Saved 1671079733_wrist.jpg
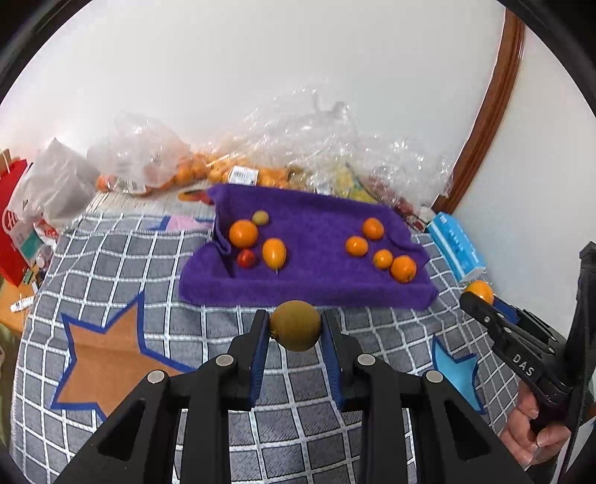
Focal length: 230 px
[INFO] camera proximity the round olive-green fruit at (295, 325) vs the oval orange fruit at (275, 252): round olive-green fruit
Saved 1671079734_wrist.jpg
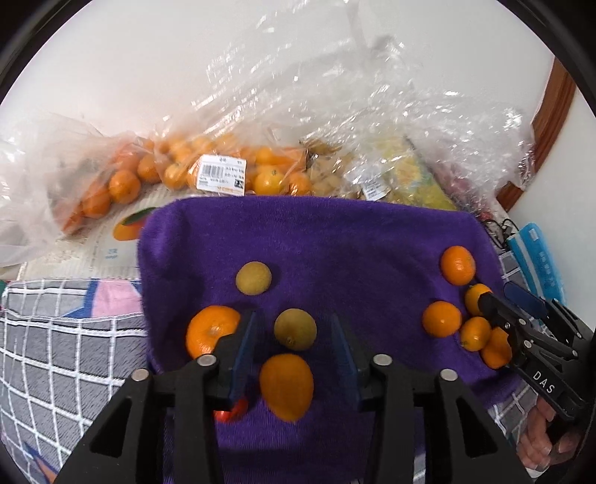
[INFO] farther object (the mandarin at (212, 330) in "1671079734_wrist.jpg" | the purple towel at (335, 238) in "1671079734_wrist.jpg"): purple towel
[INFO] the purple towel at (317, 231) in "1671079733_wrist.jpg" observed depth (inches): 15.1
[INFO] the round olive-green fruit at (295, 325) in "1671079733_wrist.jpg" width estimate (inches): 1.0
